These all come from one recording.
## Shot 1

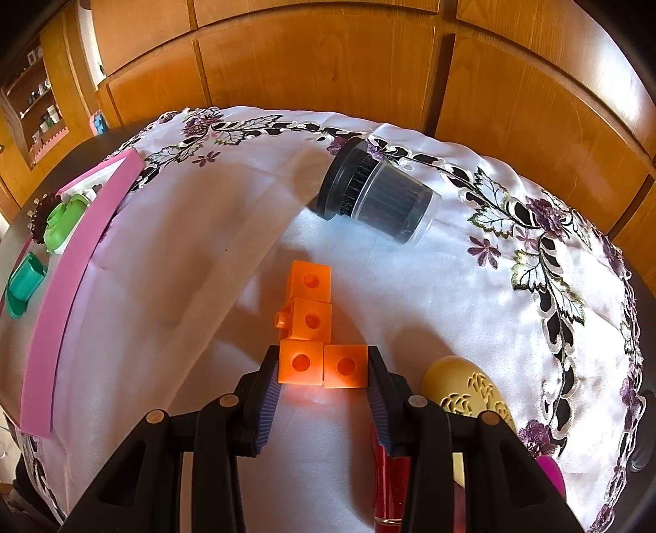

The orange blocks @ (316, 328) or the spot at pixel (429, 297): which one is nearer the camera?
orange blocks @ (316, 328)
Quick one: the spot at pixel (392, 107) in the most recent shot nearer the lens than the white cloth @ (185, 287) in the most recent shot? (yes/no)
no
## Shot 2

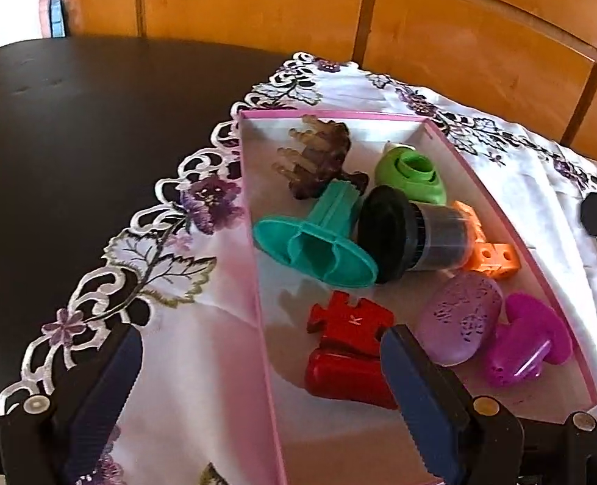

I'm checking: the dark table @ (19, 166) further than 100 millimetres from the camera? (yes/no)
yes
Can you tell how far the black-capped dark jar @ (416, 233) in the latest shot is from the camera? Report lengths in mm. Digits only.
205
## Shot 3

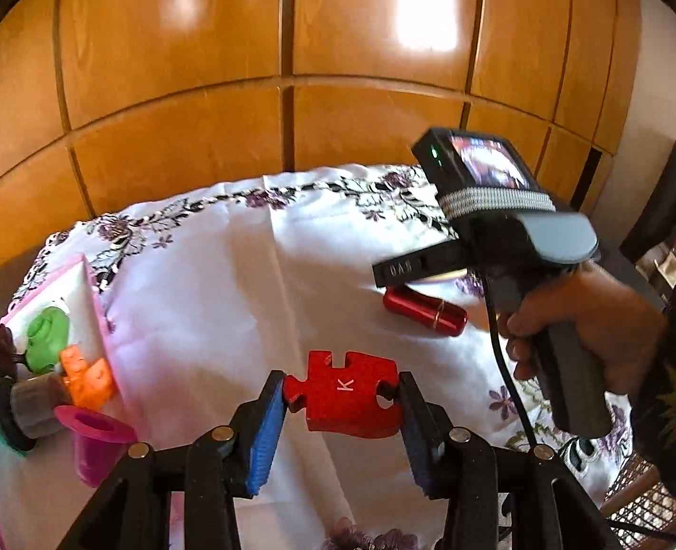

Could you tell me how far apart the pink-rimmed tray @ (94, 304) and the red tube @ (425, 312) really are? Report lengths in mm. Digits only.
317
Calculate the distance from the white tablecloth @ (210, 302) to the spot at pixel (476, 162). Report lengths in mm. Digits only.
233
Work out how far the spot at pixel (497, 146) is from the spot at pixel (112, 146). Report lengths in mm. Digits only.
532
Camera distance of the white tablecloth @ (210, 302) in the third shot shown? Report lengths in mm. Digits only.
236
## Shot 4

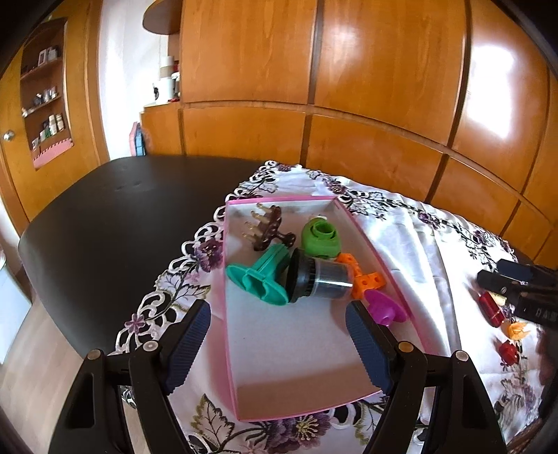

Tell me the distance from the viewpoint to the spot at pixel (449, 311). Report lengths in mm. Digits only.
231
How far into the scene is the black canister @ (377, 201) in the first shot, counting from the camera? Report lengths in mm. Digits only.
134
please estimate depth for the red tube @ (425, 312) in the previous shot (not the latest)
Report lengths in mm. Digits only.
230
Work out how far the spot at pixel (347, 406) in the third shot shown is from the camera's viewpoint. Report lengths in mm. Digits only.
101
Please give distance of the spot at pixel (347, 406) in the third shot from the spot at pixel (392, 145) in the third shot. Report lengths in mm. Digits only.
560
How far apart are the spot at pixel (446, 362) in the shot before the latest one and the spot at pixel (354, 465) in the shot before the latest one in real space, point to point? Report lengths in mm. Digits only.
108
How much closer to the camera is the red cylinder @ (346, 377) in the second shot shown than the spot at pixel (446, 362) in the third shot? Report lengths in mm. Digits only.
39
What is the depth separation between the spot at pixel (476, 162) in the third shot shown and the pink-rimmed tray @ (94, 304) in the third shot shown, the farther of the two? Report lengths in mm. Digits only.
58
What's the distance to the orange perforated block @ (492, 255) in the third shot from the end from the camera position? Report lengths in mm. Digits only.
237
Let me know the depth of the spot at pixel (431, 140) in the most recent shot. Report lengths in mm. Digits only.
403
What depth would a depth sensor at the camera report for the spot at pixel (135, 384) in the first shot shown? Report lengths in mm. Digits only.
109
